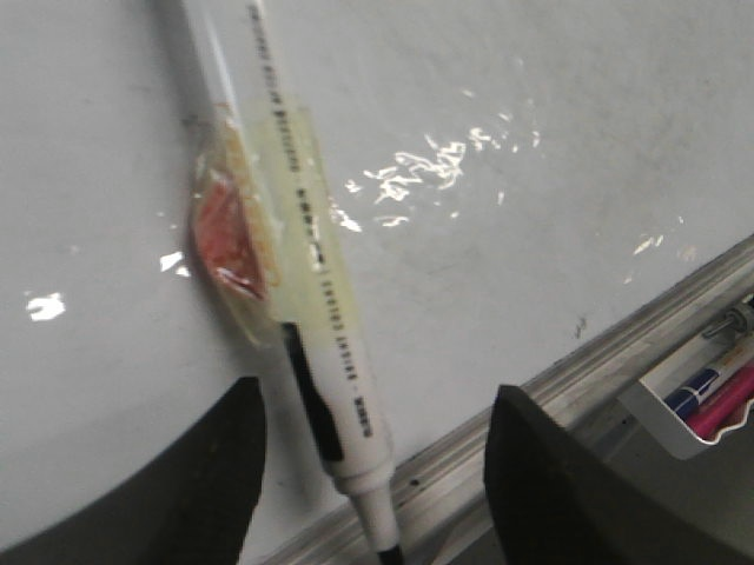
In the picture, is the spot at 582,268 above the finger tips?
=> Yes.
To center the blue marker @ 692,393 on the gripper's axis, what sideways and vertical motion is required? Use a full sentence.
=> The in-plane displacement from the gripper axis to the blue marker @ 692,393 amounts to 221 millimetres right and 157 millimetres down.
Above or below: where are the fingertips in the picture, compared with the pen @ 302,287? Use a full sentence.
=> In the picture, the fingertips are below the pen @ 302,287.
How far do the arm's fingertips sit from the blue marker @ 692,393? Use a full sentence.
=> The straight-line distance between the gripper tips and the blue marker @ 692,393 is 367 millimetres.
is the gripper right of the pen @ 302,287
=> yes
